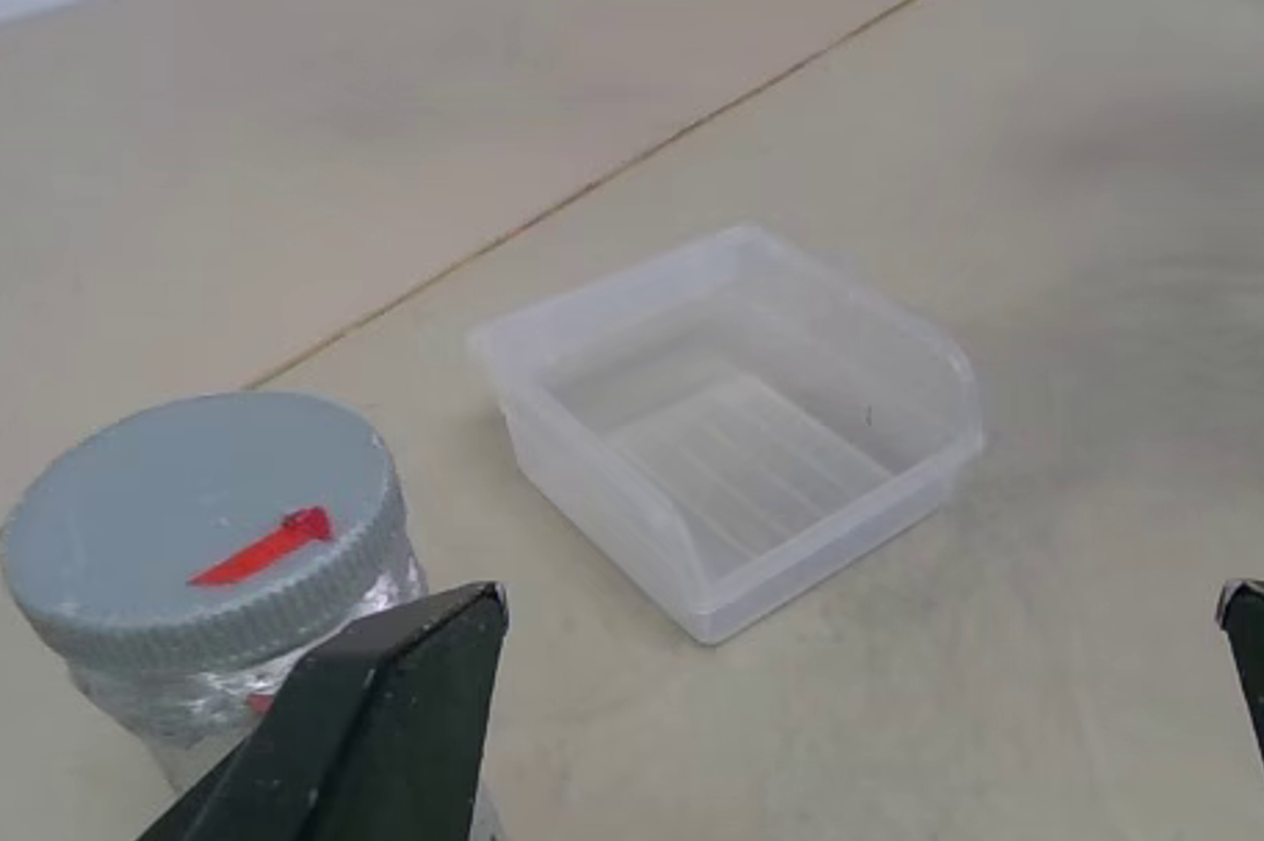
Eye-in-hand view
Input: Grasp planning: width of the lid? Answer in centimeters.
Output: 4.7
